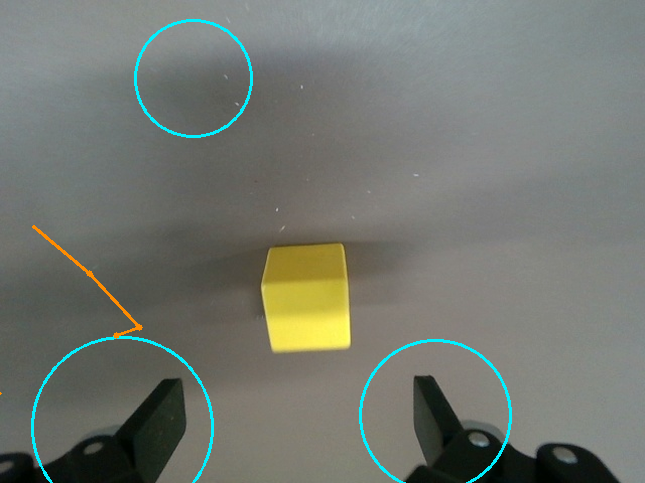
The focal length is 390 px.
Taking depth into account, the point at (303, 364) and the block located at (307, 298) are 0.104 m apart.
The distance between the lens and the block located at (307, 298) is 0.236 m.
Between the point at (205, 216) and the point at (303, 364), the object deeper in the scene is the point at (303, 364).
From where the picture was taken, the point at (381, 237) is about 0.268 m away.
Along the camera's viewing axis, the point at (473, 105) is 0.232 m out.
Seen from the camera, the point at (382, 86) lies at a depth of 0.226 m.
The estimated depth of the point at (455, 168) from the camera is 0.248 m.
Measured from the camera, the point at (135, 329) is 0.300 m away.
